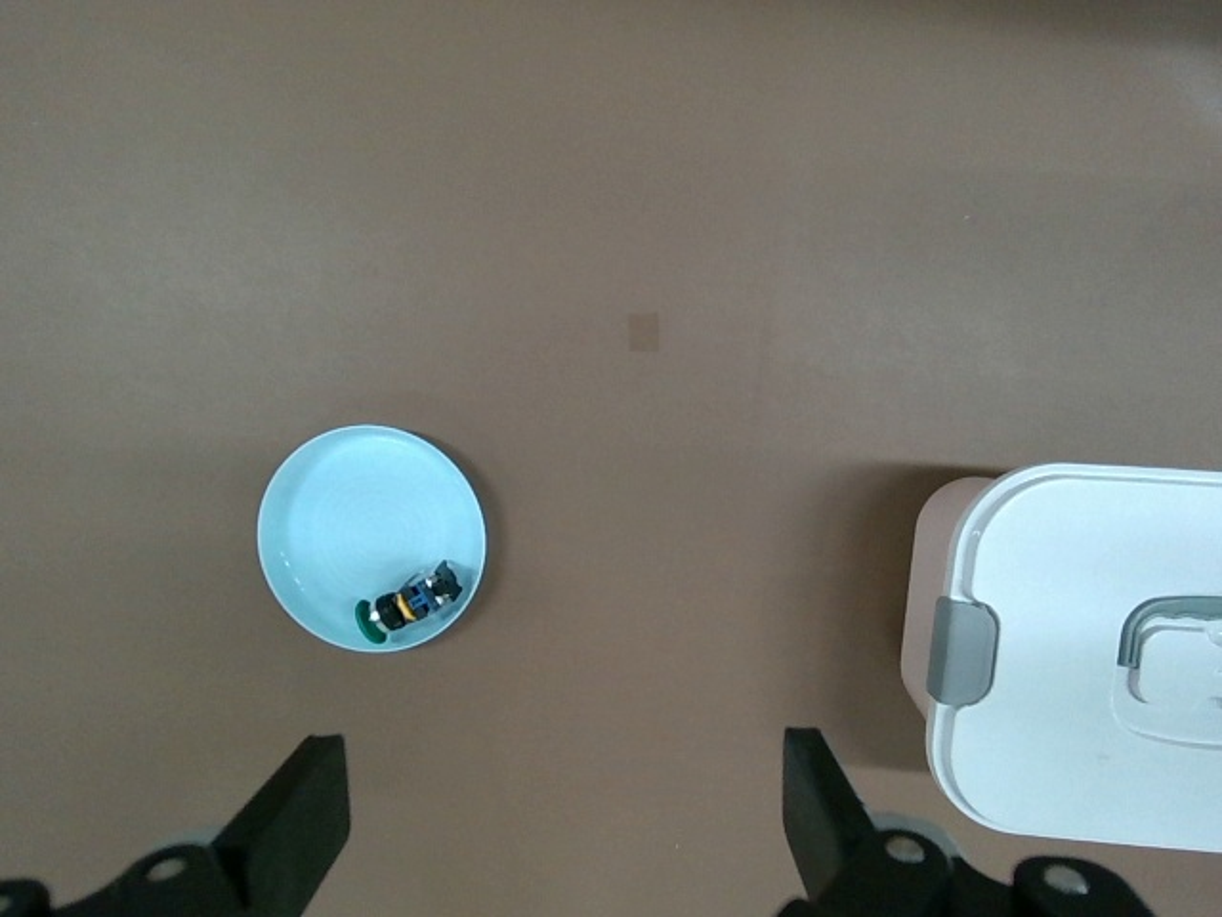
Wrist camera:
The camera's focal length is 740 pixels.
**Question:** Checking: how far is the blue plate at x=337, y=507 from the white box at x=1079, y=575 (millimeters)? Answer in JSON.
**Answer:** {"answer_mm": 534}

**Question:** Estimate the blue plate's real width, not how big it looks in the image. (in millimeters) Answer in JSON.
**Answer:** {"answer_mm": 186}

**Question:** Checking: how far is the blue plate from my camera right now (millimeters)? Answer in JSON.
**Answer:** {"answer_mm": 605}

**Question:** Pick the nearer of the small black switch and the white box. Answer in JSON.
**Answer:** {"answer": "white box"}

